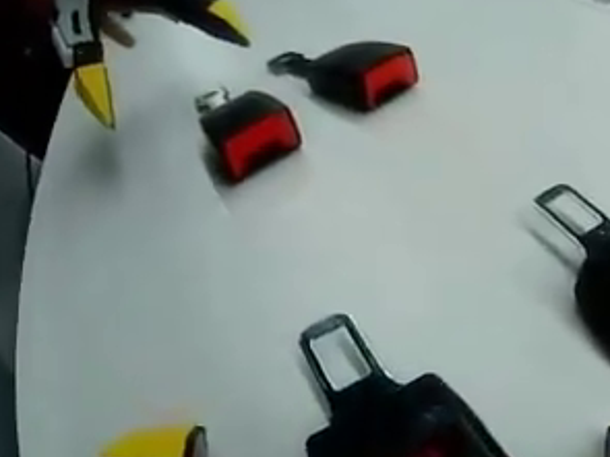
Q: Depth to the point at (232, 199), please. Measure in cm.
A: 25.6 cm or so.
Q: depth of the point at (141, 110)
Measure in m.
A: Looks like 0.432 m.
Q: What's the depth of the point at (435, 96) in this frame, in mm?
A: 281 mm, roughly.
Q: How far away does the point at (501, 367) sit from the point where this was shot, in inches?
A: Roughly 5.3 in.
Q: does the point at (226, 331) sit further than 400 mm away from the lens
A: No.
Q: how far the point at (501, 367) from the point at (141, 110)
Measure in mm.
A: Around 421 mm.
